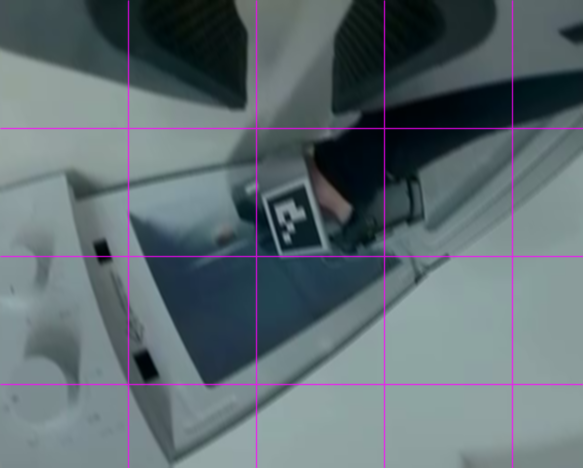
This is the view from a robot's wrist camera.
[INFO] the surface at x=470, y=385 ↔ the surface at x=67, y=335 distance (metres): 0.78
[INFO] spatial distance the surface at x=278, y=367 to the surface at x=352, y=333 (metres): 0.08
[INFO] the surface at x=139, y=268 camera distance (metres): 0.20
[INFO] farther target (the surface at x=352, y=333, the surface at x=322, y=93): surface at x=322, y=93
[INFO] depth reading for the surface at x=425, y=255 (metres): 0.30
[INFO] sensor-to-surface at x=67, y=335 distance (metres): 0.13
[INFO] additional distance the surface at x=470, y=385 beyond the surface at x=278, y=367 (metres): 0.36
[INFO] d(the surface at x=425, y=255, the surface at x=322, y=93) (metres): 0.24
